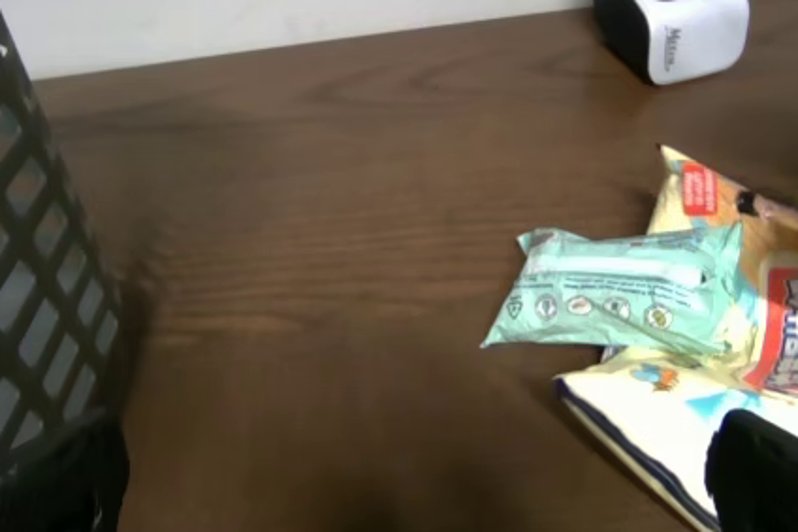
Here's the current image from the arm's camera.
**Question:** Estimate the straight-line distance from the gripper tips to the green packet @ 637,292.
**Answer:** around 21.7 centimetres

